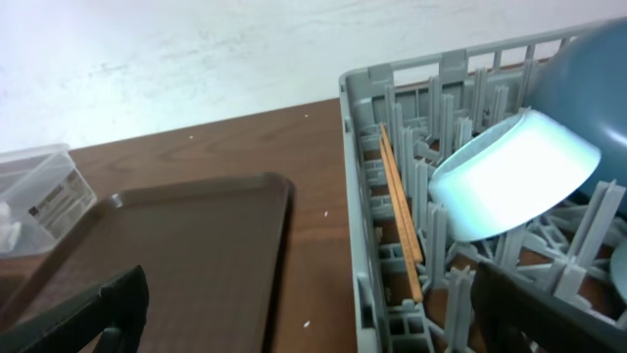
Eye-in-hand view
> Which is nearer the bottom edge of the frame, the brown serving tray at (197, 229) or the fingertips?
The fingertips
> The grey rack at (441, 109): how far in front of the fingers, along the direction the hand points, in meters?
0.279 meters
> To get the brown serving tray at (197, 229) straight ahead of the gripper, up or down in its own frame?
Down
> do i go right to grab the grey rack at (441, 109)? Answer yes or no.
Yes
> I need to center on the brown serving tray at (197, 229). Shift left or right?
Left
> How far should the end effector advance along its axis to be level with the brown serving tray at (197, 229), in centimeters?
25.3 centimeters
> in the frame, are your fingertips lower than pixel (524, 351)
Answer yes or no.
No
